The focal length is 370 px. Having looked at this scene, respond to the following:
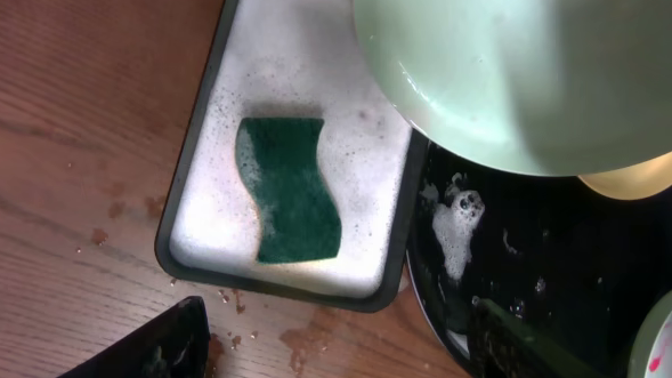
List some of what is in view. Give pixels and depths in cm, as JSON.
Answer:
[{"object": "soapy tray", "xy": [277, 291], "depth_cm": 29.4}, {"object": "sponge", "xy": [292, 186], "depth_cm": 29.1}]

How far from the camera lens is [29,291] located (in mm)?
271

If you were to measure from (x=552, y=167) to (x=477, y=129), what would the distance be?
48 mm

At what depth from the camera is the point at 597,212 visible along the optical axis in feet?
1.30

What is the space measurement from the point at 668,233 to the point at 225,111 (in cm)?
49.6

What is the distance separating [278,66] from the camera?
311mm

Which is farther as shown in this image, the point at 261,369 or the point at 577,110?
the point at 261,369

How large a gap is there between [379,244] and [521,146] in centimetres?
14.7

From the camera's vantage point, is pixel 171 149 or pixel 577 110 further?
pixel 171 149

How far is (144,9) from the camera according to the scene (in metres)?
0.30

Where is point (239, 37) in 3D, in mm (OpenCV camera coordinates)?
(-79, -124, 302)

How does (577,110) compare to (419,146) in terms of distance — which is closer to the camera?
(577,110)

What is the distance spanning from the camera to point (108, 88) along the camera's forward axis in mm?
289

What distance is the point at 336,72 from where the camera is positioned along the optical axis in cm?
32.3

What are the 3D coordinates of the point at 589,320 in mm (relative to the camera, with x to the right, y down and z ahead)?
(269, 139, 389)

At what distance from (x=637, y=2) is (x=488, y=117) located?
84 millimetres

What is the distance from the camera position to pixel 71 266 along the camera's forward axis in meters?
0.28

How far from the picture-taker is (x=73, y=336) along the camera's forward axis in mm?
277
